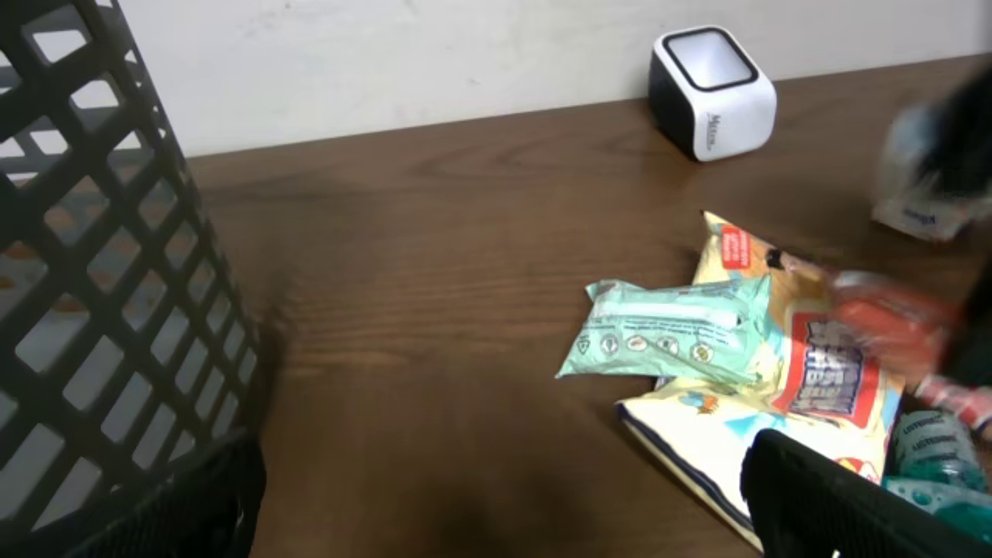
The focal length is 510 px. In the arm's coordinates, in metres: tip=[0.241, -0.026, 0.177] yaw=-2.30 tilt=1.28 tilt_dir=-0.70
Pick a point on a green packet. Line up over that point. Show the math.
Green packet: at (684, 332)
Where the gripper would land: below the image
Error right in the image ≈ 0.094 m
Error up in the image ≈ 0.142 m
Image right, in the arm's axes = (cos(yaw), sin(yaw)) = (cos(-2.30), sin(-2.30)) = (-0.666, -0.746)
Image up, in the arm's axes = (-sin(yaw), cos(yaw)) = (0.746, -0.666)
Move = error right × image right + error up × image up = 0.094 × (-0.666, -0.746) + 0.142 × (0.746, -0.666) = (0.043, -0.165) m
New position = tip + move = (0.241, -0.026) + (0.043, -0.165) = (0.284, -0.191) m
Length of the move = √(0.043² + (-0.165)²) = 0.171 m
Lined up to begin with (within 0.02 m)? 0.171 ≥ 0.02, so no
